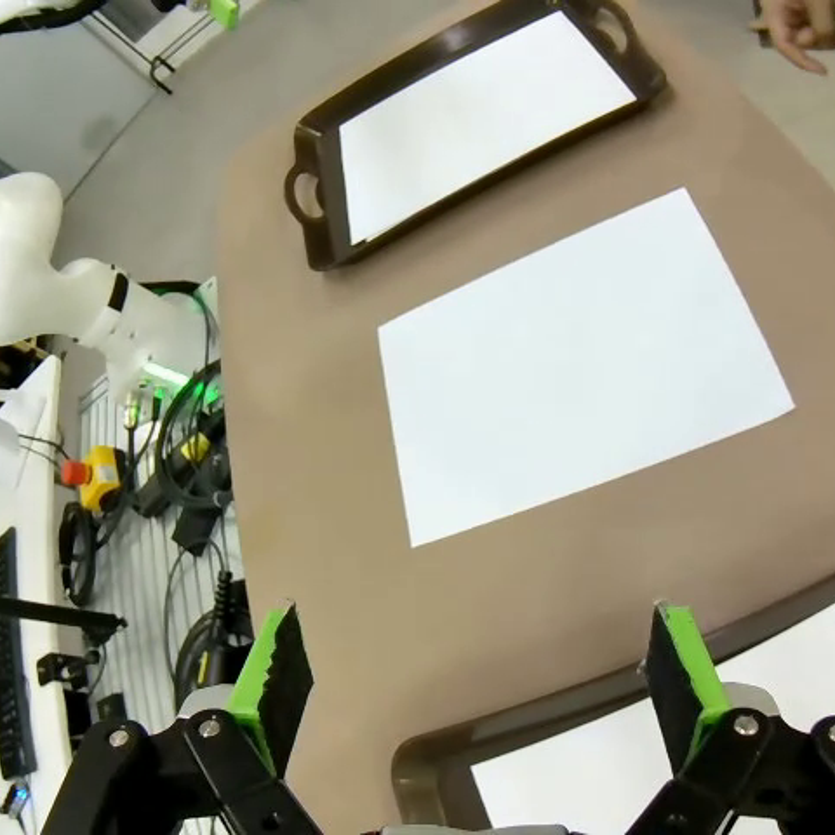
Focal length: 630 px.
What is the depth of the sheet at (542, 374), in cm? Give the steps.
True span ≈ 29.4 cm
Edge pixels: (394, 432), (743, 298)
Span in pixels = √((743 - 394)² + (432 - 298)²) = 374 px
Depth = focal length × true span / span in pixels = 630 × 29.4 / 374 = 49.5 cm
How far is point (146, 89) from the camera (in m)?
3.48
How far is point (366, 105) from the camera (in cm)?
68.7
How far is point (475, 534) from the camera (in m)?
0.46
